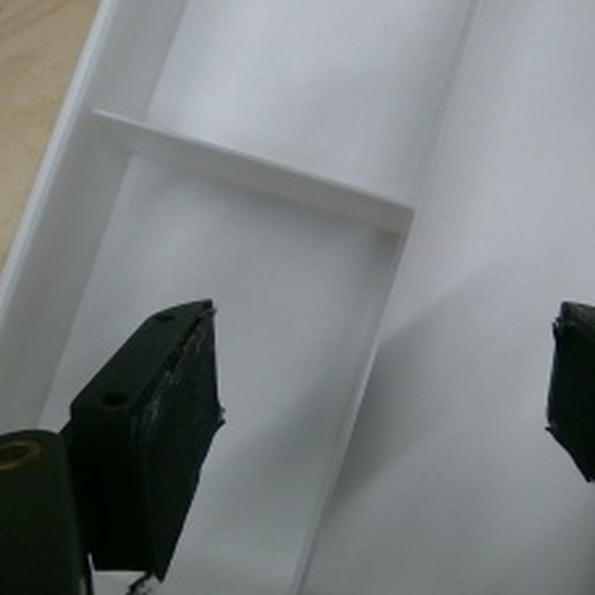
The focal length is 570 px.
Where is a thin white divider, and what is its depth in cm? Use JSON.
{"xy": [255, 174], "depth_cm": 13.8}
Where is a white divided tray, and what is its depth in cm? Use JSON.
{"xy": [507, 155], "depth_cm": 15.5}
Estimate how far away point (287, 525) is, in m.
0.148
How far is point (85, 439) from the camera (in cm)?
6.9
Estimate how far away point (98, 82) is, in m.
0.128
